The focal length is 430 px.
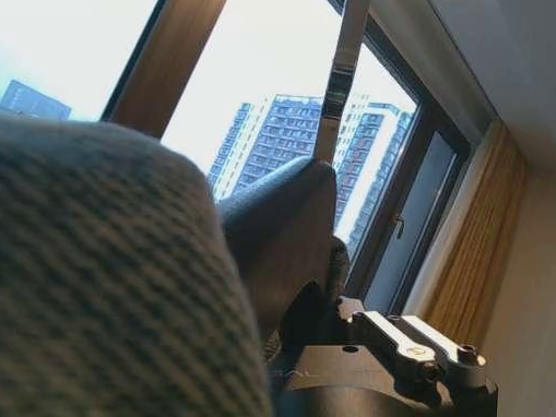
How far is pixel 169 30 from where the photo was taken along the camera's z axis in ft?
3.935

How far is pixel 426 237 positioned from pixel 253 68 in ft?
4.836

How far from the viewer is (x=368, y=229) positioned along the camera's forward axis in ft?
6.918

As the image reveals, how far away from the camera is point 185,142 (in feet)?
4.452

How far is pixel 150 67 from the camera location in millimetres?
1193

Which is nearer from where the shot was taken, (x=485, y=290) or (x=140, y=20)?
(x=140, y=20)

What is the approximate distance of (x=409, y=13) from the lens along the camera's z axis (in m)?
1.680

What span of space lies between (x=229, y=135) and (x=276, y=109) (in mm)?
224

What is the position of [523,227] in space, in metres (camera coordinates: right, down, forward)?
(1.398, 0.109, 2.402)

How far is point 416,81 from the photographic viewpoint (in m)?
2.020

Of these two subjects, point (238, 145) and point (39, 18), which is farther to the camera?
point (238, 145)

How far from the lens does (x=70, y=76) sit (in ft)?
3.665

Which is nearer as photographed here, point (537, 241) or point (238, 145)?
point (238, 145)

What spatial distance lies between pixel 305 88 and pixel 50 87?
0.884m

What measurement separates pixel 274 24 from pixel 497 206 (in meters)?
1.518

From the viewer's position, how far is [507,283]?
236.3 centimetres

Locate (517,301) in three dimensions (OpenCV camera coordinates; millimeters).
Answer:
(1307, 511, 2306)
